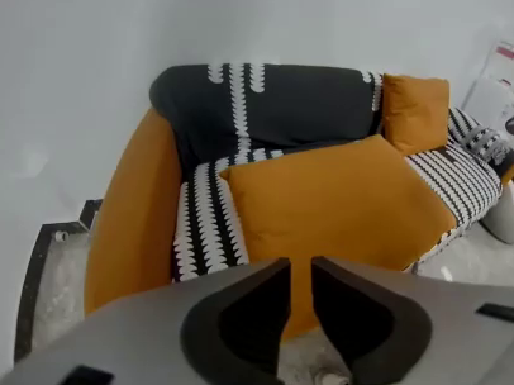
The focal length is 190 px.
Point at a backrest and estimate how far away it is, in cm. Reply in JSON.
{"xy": [223, 109], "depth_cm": 56.2}
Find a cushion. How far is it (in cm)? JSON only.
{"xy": [414, 105], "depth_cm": 65.7}
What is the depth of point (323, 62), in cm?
66.5
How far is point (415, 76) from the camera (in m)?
0.858
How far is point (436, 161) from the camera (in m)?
0.712
